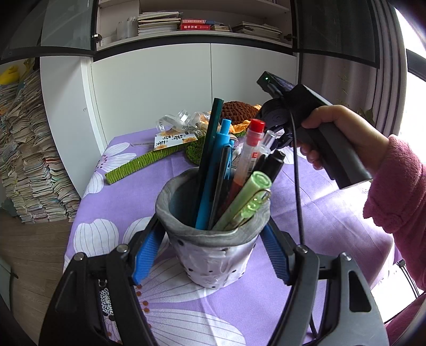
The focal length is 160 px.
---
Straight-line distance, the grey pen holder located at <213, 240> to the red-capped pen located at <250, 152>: 0.048 m.
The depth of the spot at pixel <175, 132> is 0.366 m.
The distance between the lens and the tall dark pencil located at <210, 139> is 0.108 m.
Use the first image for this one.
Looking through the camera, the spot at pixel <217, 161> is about 0.107 m away.
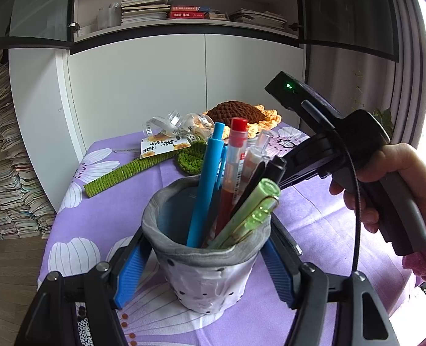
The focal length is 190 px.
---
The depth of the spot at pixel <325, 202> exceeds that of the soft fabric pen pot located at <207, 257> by 0.167 m.
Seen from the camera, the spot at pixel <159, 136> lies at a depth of 0.370 m.
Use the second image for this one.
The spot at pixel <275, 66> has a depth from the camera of 0.720 m.
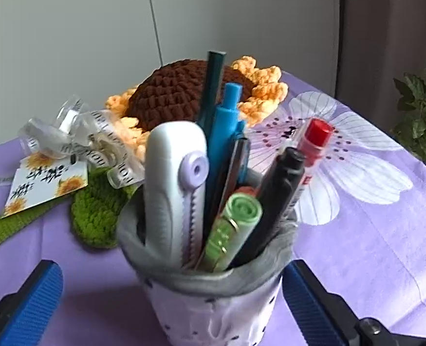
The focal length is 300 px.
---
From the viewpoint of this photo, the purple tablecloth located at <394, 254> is 0.197 m away.
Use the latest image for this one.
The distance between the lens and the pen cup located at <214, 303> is 0.095 m.
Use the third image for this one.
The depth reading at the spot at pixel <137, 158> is 0.237 m.
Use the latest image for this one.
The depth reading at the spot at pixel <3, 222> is 0.215 m.
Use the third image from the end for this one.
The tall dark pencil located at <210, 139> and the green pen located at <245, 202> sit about 0.053 m from each other.
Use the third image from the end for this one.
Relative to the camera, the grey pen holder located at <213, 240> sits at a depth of 0.075 m.
